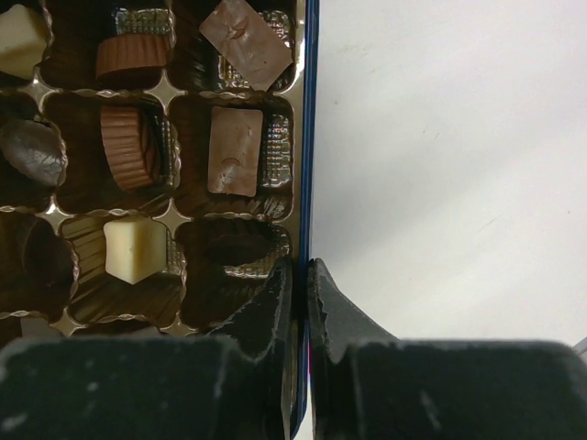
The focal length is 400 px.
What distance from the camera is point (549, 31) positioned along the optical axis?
28.7cm

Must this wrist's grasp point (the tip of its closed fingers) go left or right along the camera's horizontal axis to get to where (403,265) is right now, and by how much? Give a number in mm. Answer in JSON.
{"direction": "right", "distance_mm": 78}

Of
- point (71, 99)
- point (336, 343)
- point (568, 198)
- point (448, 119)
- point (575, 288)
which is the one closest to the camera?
point (336, 343)

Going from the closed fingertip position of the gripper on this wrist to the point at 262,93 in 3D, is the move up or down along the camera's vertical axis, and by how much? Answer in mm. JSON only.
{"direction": "up", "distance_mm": 66}

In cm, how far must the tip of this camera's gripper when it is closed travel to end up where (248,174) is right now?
4.4

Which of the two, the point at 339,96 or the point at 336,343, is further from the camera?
the point at 339,96

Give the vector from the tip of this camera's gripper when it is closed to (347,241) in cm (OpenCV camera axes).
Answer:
(3.4, -0.3, 12.2)

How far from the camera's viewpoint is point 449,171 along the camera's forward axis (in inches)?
11.24

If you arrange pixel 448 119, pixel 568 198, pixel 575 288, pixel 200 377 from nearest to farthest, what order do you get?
pixel 200 377
pixel 448 119
pixel 568 198
pixel 575 288

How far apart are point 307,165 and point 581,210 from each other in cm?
32.5

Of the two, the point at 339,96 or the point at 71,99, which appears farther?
the point at 339,96

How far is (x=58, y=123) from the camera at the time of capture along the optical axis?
0.504 ft

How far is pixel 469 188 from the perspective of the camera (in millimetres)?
294

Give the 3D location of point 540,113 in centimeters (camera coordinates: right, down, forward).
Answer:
(19.2, -8.3, 30.0)

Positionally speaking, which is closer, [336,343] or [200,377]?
[200,377]

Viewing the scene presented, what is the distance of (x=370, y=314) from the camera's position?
29.0 centimetres

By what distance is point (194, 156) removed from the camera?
0.529 feet

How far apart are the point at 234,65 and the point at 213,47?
0.019m

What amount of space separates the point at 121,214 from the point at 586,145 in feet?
1.177

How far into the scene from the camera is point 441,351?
0.033m

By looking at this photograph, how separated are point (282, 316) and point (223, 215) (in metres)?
0.079

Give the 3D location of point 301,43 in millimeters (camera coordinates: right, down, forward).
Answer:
(3, -55, 124)

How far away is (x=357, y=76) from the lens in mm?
249

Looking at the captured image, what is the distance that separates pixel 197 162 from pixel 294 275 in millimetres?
68

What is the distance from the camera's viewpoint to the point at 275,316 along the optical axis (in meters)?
0.089

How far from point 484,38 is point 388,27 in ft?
0.252

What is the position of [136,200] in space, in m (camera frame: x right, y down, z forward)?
(-0.067, -0.008, 0.170)
